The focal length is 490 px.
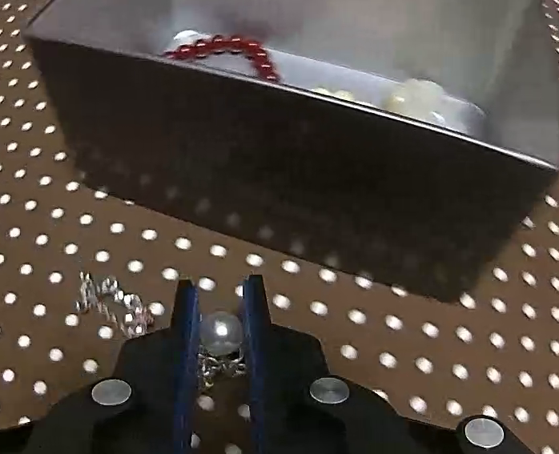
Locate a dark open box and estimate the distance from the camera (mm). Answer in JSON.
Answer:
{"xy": [290, 160], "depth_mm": 122}

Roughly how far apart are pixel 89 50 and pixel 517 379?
157 millimetres

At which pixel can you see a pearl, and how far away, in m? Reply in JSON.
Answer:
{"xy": [223, 334], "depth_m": 0.139}

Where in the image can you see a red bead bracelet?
(223, 46)

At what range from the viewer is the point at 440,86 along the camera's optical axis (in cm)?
19.5

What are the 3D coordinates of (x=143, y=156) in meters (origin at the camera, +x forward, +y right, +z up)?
(0.142, -0.040, 0.021)

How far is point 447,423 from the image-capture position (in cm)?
13.3

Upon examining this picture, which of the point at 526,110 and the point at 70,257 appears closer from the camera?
the point at 526,110

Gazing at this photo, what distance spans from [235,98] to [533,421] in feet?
0.429

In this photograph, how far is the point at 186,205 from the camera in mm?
157

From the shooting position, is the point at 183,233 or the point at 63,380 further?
the point at 183,233

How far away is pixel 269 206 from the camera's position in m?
0.142

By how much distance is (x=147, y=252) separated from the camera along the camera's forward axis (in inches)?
6.21

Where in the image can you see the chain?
(118, 304)

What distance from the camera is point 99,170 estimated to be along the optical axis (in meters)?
0.158

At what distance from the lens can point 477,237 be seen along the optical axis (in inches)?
4.84

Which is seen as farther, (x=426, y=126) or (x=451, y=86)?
(x=451, y=86)

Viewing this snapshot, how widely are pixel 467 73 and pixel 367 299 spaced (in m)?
0.102

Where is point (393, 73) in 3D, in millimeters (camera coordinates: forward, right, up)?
(200, 50, 64)

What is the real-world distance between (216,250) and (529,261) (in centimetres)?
11.1

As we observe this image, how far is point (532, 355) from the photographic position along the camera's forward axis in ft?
0.475
